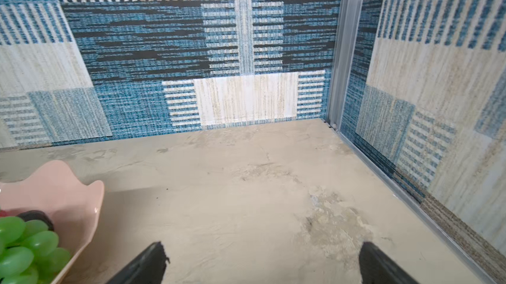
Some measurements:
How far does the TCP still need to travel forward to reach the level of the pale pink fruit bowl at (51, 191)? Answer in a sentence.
Along where the gripper points, the separation between its tips and the pale pink fruit bowl at (51, 191) is 13.6 centimeters.
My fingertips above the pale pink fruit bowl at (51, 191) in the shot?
No.
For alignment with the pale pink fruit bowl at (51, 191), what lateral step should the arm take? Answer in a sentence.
The sideways correction needed to align the end effector with the pale pink fruit bowl at (51, 191) is 25.8 centimeters left.
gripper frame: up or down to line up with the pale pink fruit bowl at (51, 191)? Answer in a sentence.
To aim directly at the pale pink fruit bowl at (51, 191), the end effector must shift, in its own frame, down.
